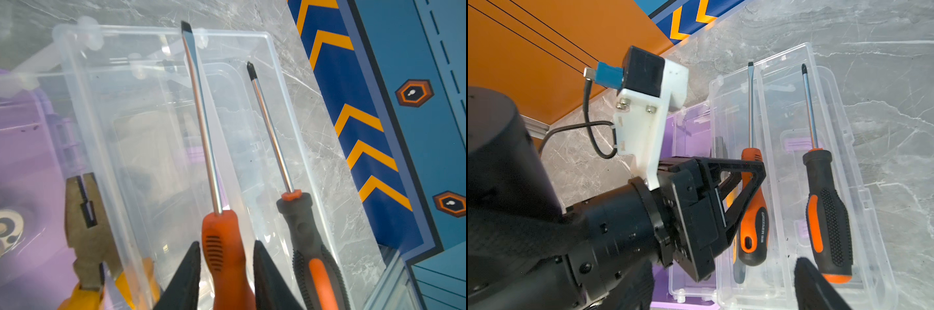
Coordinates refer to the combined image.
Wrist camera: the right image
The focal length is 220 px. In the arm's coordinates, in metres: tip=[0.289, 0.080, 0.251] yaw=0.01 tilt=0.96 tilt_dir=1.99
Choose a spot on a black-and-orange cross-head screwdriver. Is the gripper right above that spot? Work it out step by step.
Black-and-orange cross-head screwdriver: pixel (828, 218)
Spot straight below the gripper: (811, 247)
Offset right in the picture ≈ 0.037 m
Offset up in the picture ≈ 0.024 m
Picture right, in the arm's axes = (cos(yaw), sin(yaw)) = (cos(0.01), sin(0.01)) = (1.000, 0.010)
Picture up, in the arm's axes = (-sin(yaw), cos(yaw)) = (-0.010, 1.000)
Move = offset right × picture right + offset up × picture up = 0.037 × (1.000, 0.010) + 0.024 × (-0.010, 1.000) = (0.037, 0.024) m
Target = tip + move = (0.289, 0.080) + (0.037, 0.024) = (0.326, 0.104) m
Distance to move = √(0.037² + 0.024²) = 0.044 m
Lined up (within 0.02 m)? 0.044 ≥ 0.02, so no
